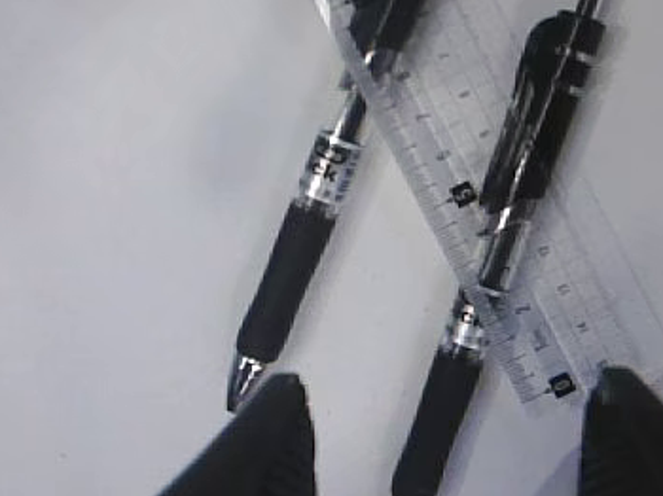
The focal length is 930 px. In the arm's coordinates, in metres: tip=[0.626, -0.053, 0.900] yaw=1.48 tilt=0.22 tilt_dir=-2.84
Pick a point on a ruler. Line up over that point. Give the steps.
Ruler: at (446, 129)
Spot straight below the gripper: (471, 216)
Error right in the image: about -0.006 m
Error up in the image: about 0.020 m
Image right, in the arm's axes = (cos(yaw), sin(yaw)) = (cos(1.48), sin(1.48)) = (0.091, 0.996)
Image up, in the arm's axes = (-sin(yaw), cos(yaw)) = (-0.996, 0.091)
Move = error right * image right + error up * image up = -0.006 * (0.091, 0.996) + 0.020 * (-0.996, 0.091) = (-0.020, -0.004) m
Target = tip + move = (0.626, -0.053) + (-0.020, -0.004) = (0.606, -0.057) m
Distance to move = sqrt((-0.020)^2 + (-0.004)^2) = 0.02040 m
Lined up to begin with (within 0.02 m)? 0.02040 >= 0.02, so no
